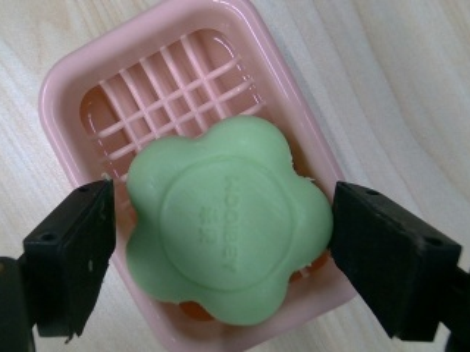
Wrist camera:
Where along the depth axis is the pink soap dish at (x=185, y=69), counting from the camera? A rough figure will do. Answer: 13 centimeters.
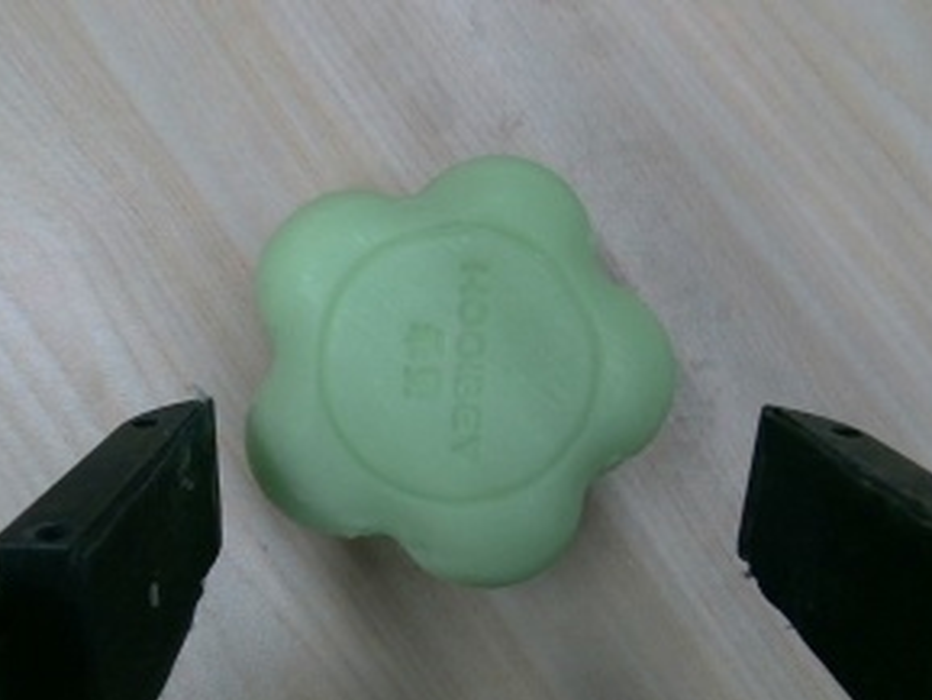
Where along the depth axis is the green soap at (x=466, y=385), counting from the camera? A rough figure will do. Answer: 10 centimeters.
